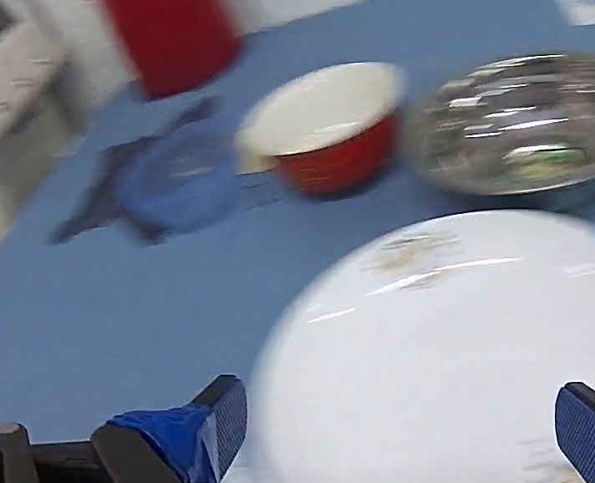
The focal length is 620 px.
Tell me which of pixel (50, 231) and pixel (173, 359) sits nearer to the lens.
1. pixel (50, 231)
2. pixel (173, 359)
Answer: 2. pixel (173, 359)
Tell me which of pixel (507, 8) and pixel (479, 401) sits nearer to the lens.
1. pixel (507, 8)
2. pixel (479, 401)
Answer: 2. pixel (479, 401)
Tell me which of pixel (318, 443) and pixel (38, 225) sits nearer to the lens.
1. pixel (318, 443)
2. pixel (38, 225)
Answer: 1. pixel (318, 443)
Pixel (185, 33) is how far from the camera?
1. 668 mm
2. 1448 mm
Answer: 1. 668 mm
